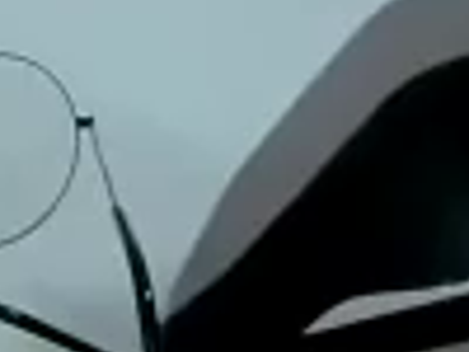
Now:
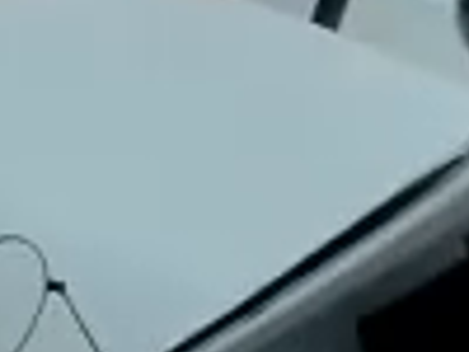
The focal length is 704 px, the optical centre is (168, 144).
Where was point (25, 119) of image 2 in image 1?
[144, 3]
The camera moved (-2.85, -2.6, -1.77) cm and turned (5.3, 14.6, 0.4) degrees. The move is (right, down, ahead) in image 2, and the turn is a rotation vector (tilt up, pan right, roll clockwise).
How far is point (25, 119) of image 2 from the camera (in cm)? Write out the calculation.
Match in image 1: (144, 3)
Lens distortion: small
With the camera's turn undone = (144, 3) rotated by (-5.3, -14.6, -0.4) degrees = (-40, 66)
Disparity in x = -40 - 25 = -65 px
Pixels from centre = -40 - 168 = -208 px
Depth = (focal length * move right - pixels from centre * move ahead) / disparity = (704 * (-2.85) - (-208) * (-1.77)) / (-65) = (-2006.4 - 368.16) / (-65) = -2374.56 / (-65) = 36.5 cm
